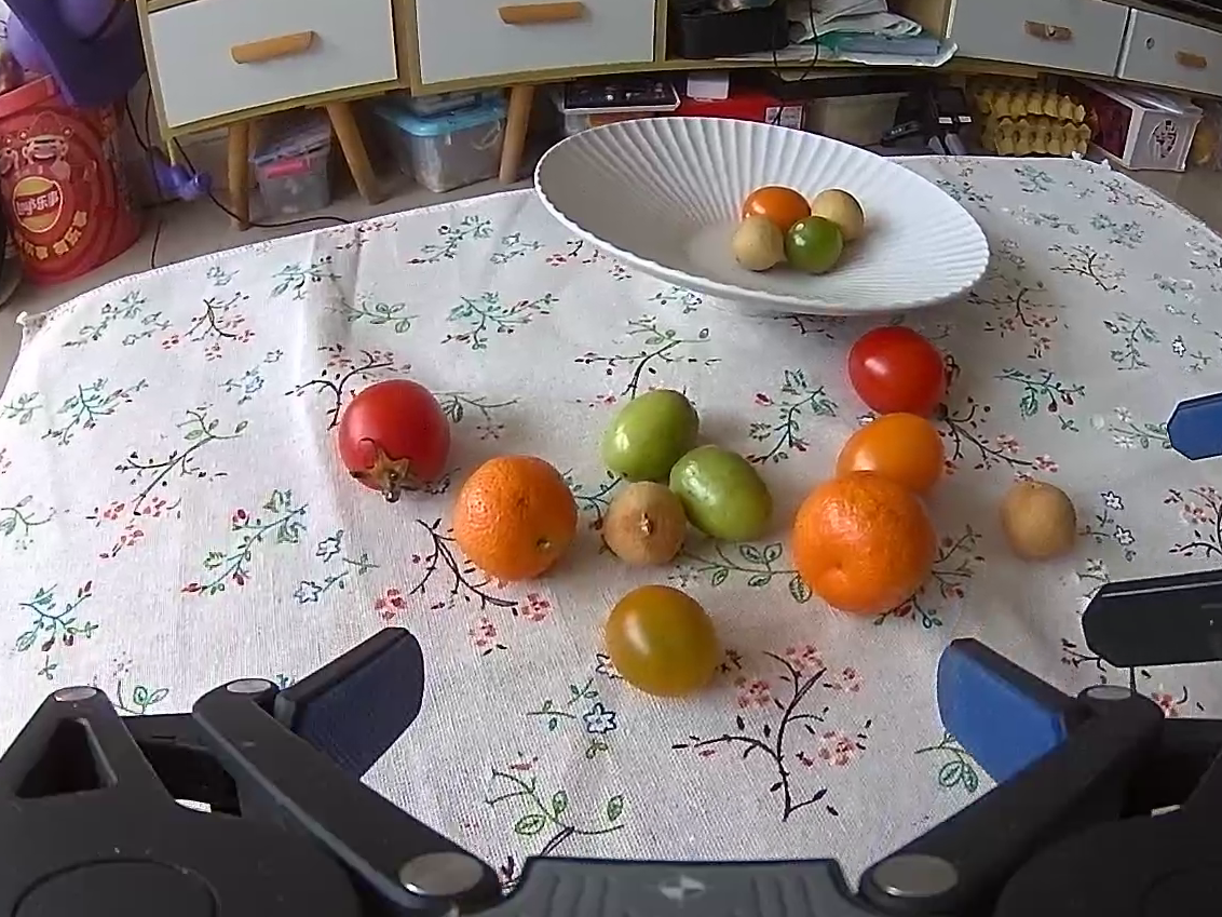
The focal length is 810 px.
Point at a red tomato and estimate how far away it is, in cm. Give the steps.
Pixel: (895, 367)
Opposite edges: (846, 366), (946, 374)
Span in the image = √((946 - 846)² + (374 - 366)²) = 100 px
Actual span ≈ 3.8 cm
Depth = focal length · actual span / span in the image = 810 · 3.8 / 100 = 30.8 cm
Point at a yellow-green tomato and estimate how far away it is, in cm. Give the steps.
Pixel: (663, 638)
Opposite edges: (640, 586), (683, 696)
Span in the image = √((683 - 640)² + (696 - 586)²) = 118 px
Actual span ≈ 3.1 cm
Depth = focal length · actual span / span in the image = 810 · 3.1 / 118 = 21.3 cm
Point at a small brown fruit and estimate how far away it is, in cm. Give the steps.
Pixel: (646, 523)
Opposite edges: (616, 495), (677, 557)
Span in the image = √((677 - 616)² + (557 - 495)²) = 87 px
Actual span ≈ 2.6 cm
Depth = focal length · actual span / span in the image = 810 · 2.6 / 87 = 24.2 cm
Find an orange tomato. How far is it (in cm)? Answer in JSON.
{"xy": [887, 453], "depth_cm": 25.0}
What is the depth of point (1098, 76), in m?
1.361
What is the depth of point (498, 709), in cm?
20.6
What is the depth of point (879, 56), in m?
1.183
